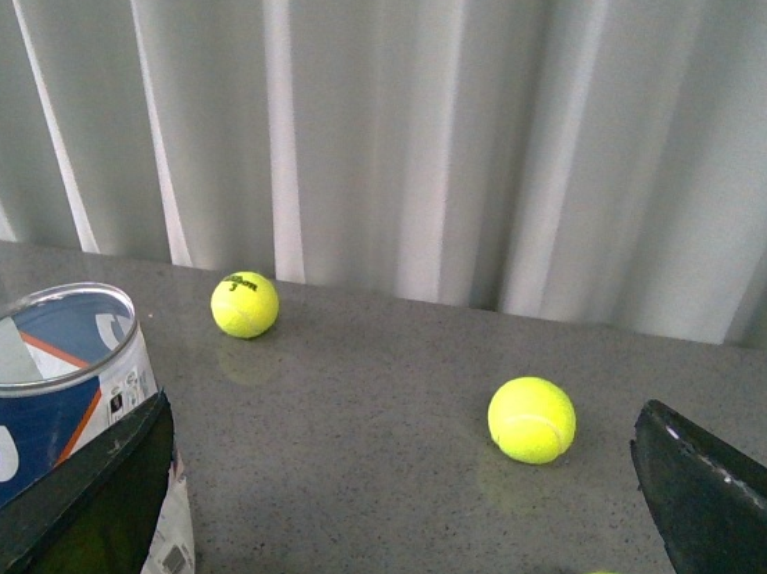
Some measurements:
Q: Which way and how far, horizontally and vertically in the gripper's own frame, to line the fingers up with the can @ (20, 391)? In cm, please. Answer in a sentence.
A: The in-plane displacement from the gripper axis to the can @ (20, 391) amounts to 13.5 cm to the left and 7.0 cm down.
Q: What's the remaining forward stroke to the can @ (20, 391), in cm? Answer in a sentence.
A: Only counting the approach direction, the can @ (20, 391) is forward of the fingertip plane by 8.6 cm.
